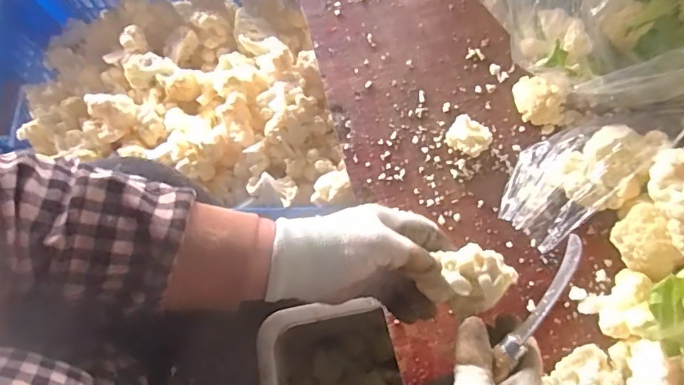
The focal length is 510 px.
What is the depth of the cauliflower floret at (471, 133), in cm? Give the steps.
Edge pixels: (450, 126), (488, 149)
Real size ~ 4.3 cm
Size in the image = sqrt((488 - 450)**2 + (149 - 126)**2) = 44 px
Depth = focal length * real size / size in the image = 510 * 4.3 / 44 = 49.8 cm
